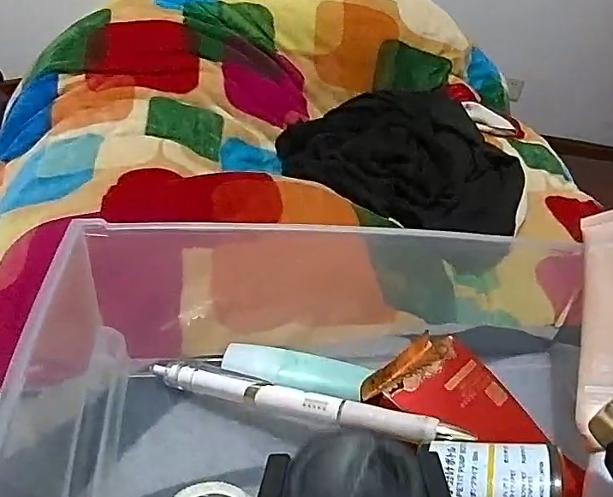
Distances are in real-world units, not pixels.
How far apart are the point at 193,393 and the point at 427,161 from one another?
0.496 metres

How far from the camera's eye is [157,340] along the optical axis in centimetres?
24.1

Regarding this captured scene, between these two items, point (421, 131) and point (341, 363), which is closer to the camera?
point (341, 363)

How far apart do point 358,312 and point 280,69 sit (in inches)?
23.38

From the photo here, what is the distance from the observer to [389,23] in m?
0.790

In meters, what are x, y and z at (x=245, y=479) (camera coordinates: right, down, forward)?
(-0.026, 0.091, 0.194)

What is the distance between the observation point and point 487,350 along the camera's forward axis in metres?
0.269

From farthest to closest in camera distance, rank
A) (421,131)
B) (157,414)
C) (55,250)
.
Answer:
(421,131), (55,250), (157,414)

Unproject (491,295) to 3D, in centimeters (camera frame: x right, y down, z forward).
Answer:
(9.2, 2.2, 25.1)

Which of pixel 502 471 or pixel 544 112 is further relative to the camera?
pixel 544 112

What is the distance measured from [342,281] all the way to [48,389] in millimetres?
134

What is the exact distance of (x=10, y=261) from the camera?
0.372 meters

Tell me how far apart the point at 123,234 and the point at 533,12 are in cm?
193.5

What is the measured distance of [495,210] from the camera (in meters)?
0.612

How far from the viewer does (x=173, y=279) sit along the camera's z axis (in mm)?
225

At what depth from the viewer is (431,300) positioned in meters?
0.248

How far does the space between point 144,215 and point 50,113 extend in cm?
30.9

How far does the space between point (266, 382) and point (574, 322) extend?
0.172m

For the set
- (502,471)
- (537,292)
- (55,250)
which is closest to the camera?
(502,471)

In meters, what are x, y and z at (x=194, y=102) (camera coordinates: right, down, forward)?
(-0.147, -0.194, 0.663)

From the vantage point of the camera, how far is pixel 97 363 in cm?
21.7

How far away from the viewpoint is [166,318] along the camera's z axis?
0.773 ft

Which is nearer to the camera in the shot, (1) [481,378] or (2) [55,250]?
(1) [481,378]
